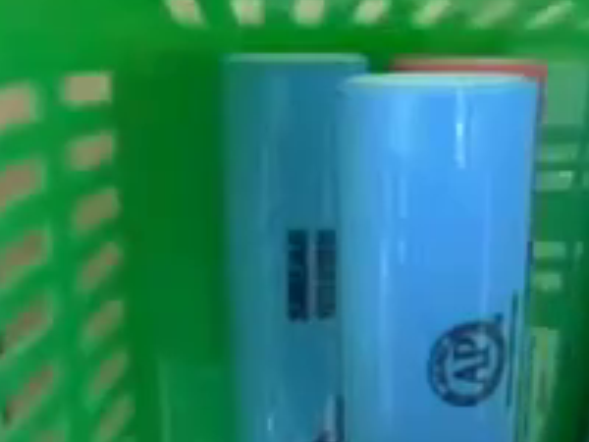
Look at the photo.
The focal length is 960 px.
- How far back from the lens is pixel (543, 210) (m)?
- 0.129 meters.
- What's the length of the vector from the blue marker located at (431, 411) to pixel (54, 181) (m)?
- 0.044 meters.
- Report the depth value at the blue marker located at (431, 411). [m]
- 0.086 meters.
- farther from camera: pixel (192, 148) than pixel (351, 384)?
- Yep.
